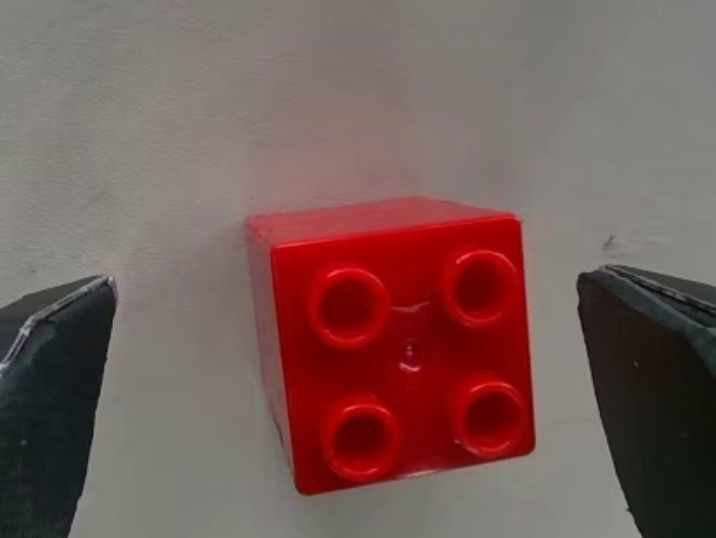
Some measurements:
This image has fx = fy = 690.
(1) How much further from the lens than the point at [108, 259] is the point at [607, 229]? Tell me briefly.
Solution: 2.3 cm behind.
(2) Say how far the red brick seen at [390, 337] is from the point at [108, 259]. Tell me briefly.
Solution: About 4.8 cm, straight-line.
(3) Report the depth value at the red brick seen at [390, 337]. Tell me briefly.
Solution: Roughly 9.2 cm from the viewpoint.
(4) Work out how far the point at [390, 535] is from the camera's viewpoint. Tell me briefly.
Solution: Roughly 11.2 cm from the viewpoint.
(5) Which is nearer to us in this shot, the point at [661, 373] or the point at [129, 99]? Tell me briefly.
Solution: The point at [661, 373] is nearer the lens.
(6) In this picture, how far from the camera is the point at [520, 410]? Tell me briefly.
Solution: Approximately 9.5 cm.
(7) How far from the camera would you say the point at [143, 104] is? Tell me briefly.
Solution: It's about 10.3 cm away.
